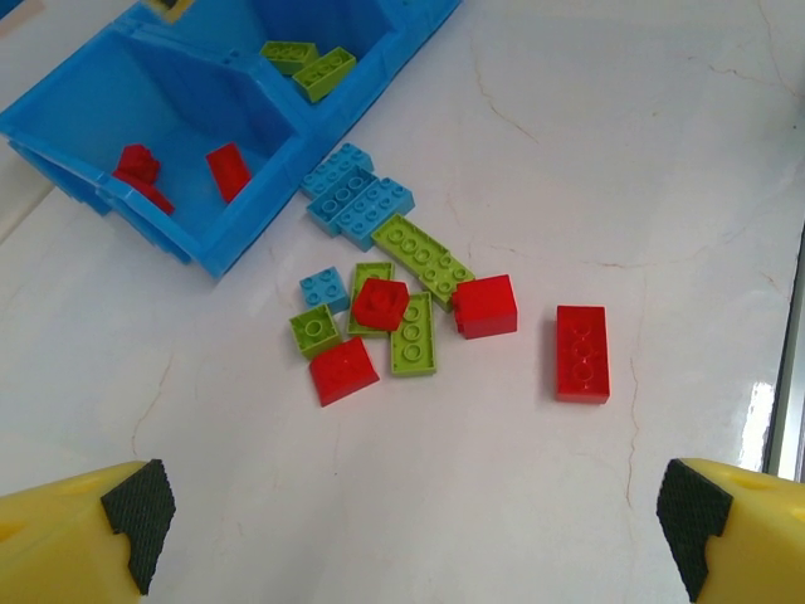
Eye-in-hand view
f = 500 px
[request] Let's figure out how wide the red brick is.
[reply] Around 4.2 cm.
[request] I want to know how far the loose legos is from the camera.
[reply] Around 35.5 cm.
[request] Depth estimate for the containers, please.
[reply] Around 38.4 cm.
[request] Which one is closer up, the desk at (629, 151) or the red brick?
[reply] The red brick.
